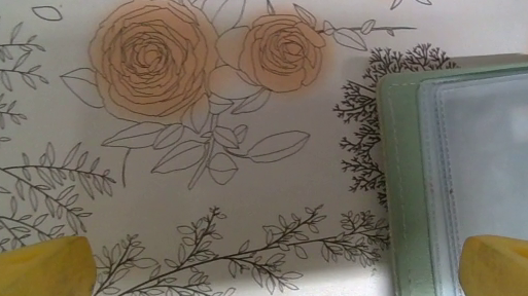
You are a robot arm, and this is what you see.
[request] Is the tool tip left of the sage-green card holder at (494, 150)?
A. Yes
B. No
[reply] A
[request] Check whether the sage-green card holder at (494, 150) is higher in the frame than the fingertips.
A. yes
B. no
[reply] A
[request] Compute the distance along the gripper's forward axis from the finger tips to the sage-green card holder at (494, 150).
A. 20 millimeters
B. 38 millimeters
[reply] B
